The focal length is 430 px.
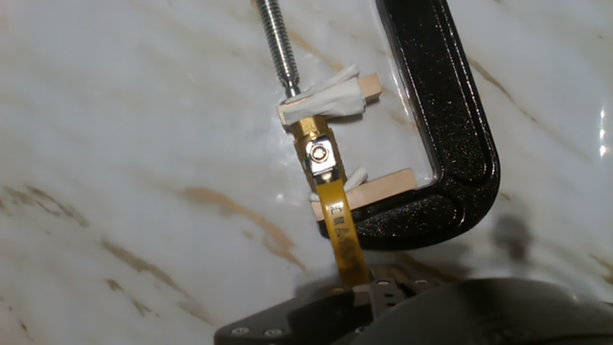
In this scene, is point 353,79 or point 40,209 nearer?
point 353,79

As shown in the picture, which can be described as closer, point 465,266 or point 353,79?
point 353,79

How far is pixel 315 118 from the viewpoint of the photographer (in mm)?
303

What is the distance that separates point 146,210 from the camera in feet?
1.09

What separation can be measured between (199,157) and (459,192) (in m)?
0.20

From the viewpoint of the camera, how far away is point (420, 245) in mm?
313

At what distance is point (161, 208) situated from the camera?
1.091 feet

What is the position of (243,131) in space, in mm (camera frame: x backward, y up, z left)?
(-333, 33, 53)

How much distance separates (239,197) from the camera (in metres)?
0.33

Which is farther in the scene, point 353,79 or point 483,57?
point 483,57

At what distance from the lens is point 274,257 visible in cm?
33.0

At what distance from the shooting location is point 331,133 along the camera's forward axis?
308mm

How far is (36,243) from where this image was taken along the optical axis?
1.091 feet

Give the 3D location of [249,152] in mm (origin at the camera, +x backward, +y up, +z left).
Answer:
(-333, 16, 49)

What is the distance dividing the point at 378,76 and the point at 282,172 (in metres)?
0.10

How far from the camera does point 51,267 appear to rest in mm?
331

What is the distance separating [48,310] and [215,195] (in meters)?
0.15

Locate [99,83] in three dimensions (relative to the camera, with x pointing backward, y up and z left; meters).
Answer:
(-0.336, 0.070, 0.165)

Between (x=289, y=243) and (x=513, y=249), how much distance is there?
16.9cm

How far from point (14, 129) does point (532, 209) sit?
0.40 m

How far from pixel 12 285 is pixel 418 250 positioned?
1.018 feet
